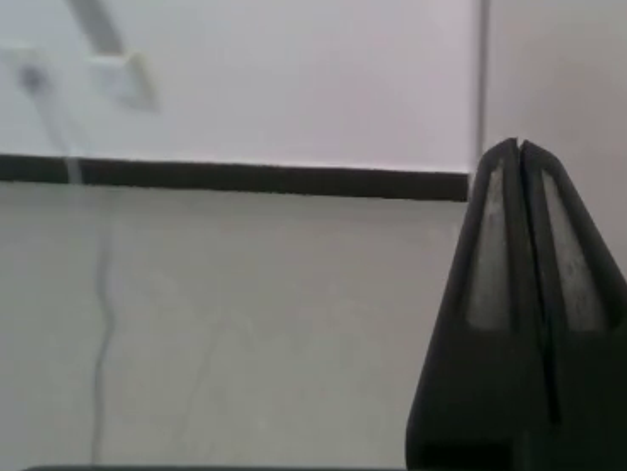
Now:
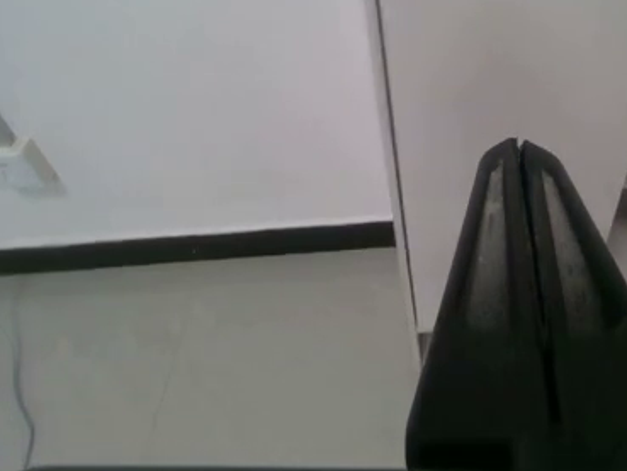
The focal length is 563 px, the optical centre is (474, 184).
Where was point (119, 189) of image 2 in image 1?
[210, 111]
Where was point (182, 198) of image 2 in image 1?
[266, 126]
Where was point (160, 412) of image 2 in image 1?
[225, 324]
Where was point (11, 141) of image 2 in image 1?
[120, 52]
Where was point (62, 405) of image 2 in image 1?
[138, 305]
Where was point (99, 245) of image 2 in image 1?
[185, 165]
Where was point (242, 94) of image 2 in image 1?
[334, 24]
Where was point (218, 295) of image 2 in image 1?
[288, 225]
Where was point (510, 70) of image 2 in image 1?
out of view
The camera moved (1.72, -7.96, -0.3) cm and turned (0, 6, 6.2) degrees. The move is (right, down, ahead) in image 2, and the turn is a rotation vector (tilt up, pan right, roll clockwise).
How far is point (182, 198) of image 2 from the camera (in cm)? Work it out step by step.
Same point in image 1: (266, 126)
Lens distortion: small
Corrected for the turn = (266, 126) rotated by (0, -6, -6.2) degrees = (191, 150)
Shift in y = 150 - 198 = -48 px
Pixels from centre = 150 - 184 = -34 px
Depth = (focal length * move down - pixels from centre * move ahead) / shift = (563 * (-7.96) - (-34) * (-0.3)) / (-48) = (-4481.48 - 10.2) / (-48) = -4491.68 / (-48) = 93.6 cm
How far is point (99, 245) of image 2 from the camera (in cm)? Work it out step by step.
Same point in image 1: (185, 165)
Lens distortion: small
Corrected for the turn = (185, 165) rotated by (0, -6, -6.2) degrees = (106, 200)
Shift in y = 200 - 245 = -45 px
Pixels from centre = 200 - 184 = 16 px
Depth = (focal length * move down - pixels from centre * move ahead) / shift = (563 * (-7.96) - 16 * (-0.3)) / (-45) = (-4481.48 - (-4.8)) / (-45) = -4476.68 / (-45) = 99.5 cm
